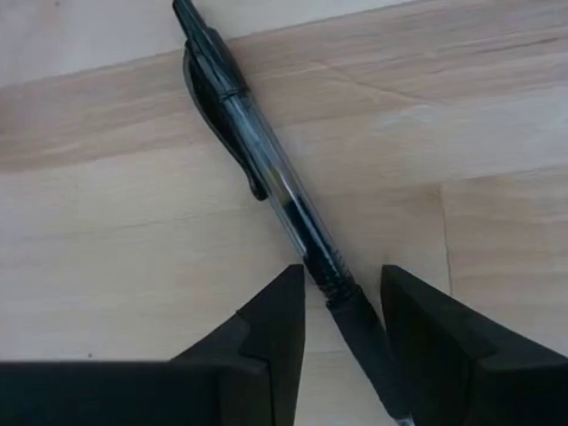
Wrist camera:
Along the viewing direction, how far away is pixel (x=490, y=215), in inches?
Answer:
about 4 inches
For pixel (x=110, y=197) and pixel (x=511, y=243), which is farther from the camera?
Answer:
pixel (x=110, y=197)
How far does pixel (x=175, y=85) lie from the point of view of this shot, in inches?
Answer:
about 4 inches
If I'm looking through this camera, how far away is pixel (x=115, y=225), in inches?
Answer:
about 5 inches
